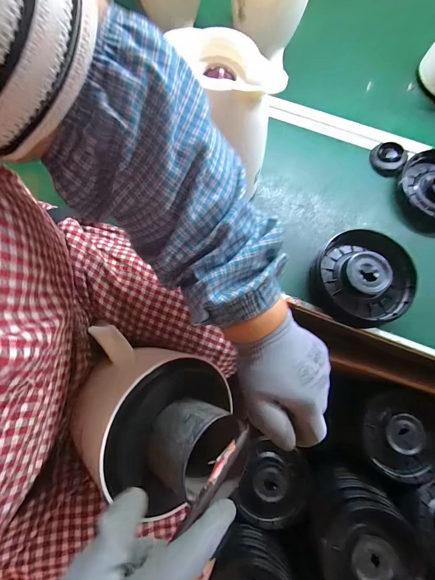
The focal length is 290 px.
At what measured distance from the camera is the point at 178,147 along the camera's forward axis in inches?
7.02

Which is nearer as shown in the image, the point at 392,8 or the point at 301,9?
the point at 301,9

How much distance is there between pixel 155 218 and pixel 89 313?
0.18 meters

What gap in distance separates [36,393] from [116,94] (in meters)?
0.20

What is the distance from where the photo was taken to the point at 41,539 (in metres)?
0.27

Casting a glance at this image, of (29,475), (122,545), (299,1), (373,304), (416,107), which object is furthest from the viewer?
(416,107)

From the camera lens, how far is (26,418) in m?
0.20

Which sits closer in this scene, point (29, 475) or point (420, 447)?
point (29, 475)

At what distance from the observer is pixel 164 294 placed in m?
0.34

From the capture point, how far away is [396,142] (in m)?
0.52

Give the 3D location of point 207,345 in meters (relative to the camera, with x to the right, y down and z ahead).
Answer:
(-0.011, 0.067, 0.347)

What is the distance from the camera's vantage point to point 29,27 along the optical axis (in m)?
0.12

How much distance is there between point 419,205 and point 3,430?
2.034 feet

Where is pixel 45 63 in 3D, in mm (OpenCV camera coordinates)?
(-79, -104, 132)

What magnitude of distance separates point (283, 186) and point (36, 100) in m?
0.42

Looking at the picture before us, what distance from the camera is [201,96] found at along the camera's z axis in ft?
0.60

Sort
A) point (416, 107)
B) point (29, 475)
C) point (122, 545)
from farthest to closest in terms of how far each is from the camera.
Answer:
point (416, 107) > point (29, 475) > point (122, 545)

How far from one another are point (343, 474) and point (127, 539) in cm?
43.6

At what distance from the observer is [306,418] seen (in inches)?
9.71

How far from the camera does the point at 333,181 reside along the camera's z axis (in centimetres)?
50.5

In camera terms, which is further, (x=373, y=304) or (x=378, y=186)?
(x=378, y=186)

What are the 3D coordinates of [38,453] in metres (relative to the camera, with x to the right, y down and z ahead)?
(-0.139, 0.127, 0.224)

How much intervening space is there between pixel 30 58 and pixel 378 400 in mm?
595
